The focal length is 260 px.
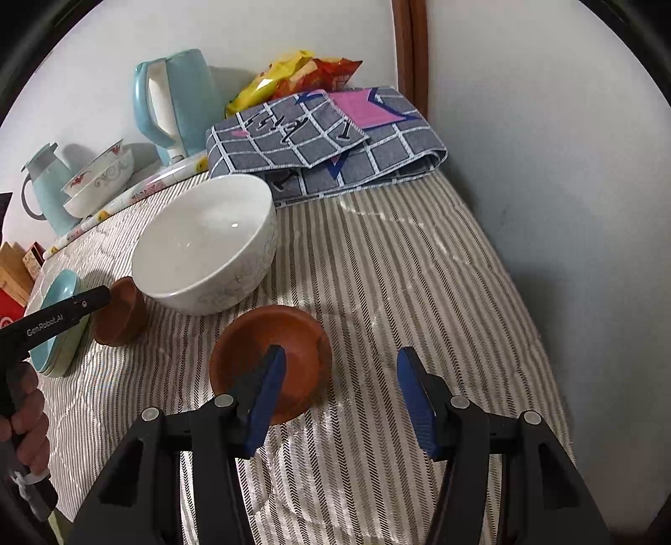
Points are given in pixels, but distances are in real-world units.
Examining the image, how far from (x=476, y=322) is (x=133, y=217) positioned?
465mm

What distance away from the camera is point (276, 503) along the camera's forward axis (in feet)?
0.361

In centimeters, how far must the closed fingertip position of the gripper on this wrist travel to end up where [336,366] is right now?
3.2

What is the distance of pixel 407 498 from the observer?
0.107 metres

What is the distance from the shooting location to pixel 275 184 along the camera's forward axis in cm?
24.9

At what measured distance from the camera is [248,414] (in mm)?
70

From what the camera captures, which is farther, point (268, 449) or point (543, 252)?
point (543, 252)

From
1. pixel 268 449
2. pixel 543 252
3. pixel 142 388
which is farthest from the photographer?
pixel 543 252

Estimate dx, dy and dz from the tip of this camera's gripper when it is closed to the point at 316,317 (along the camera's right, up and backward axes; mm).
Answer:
(-18, 14, -48)

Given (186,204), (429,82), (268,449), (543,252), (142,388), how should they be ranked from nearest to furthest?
(268,449) → (142,388) → (186,204) → (543,252) → (429,82)

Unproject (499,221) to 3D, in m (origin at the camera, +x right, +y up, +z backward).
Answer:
(0.248, 0.101, -0.339)

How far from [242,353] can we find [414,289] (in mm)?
126

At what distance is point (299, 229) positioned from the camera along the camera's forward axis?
0.228 meters

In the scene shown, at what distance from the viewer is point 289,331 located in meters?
0.145

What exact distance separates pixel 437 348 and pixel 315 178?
0.203 meters

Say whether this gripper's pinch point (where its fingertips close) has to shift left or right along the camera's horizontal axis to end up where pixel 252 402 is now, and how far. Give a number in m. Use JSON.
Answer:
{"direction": "left", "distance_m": 0.030}

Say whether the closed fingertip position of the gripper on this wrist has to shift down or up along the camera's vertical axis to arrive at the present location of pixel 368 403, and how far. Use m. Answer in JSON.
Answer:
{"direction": "down", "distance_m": 0.033}

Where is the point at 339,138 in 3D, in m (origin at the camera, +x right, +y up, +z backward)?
(-0.002, 0.165, -0.257)

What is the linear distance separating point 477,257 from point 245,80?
515 millimetres

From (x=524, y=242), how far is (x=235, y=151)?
0.382m

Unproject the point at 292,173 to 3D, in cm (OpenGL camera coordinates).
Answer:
(-5.1, 12.1, -25.6)

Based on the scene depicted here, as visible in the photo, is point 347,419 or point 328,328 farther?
point 328,328

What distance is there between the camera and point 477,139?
1.062 feet

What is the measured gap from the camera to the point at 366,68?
392 mm

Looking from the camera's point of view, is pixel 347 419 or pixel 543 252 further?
pixel 543 252

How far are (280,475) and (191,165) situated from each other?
15.43 inches

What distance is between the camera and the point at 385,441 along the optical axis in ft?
0.421
